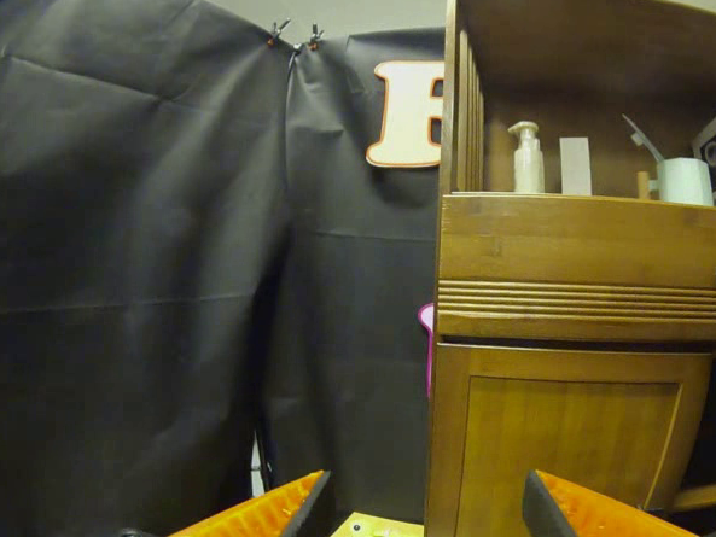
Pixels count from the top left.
How far is the point at <330, 130> from where the picture was taken (cm)? Round it. Format: JSON
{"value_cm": 85}
In this picture, how far from the camera is the pump bottle @ <527, 157> (cm)? Round it. Format: JSON
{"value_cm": 54}
Check whether the distance from the camera to the white roll @ <687, 181> exceeds 20 centimeters. Format: JSON
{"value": true}
What's the depth of the shoe cabinet @ <626, 272> in this frame (cm)? Round it. Format: JSON
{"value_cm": 27}
Which lies at the greater depth: the point at <379, 304> or the point at <438, 432>? Format: JSON
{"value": "point at <379, 304>"}
I'd like the distance from the camera to the point at <479, 59>. Measure in cm. Round it. Format: JSON
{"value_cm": 62}
Any idea how far the pump bottle @ <527, 157> is from the white roll @ <687, 181> (cm)? Round it. Format: JSON
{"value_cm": 25}
